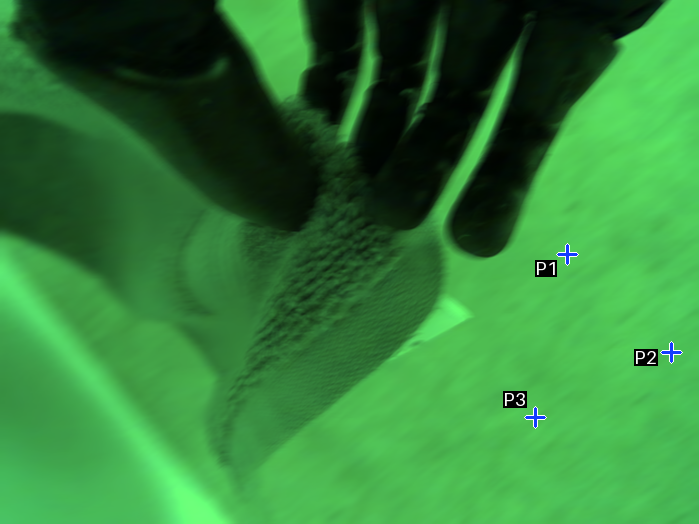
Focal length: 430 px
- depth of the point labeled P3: 52.1 cm
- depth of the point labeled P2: 52.0 cm
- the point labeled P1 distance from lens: 55.2 cm
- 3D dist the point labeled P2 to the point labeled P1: 16.6 cm
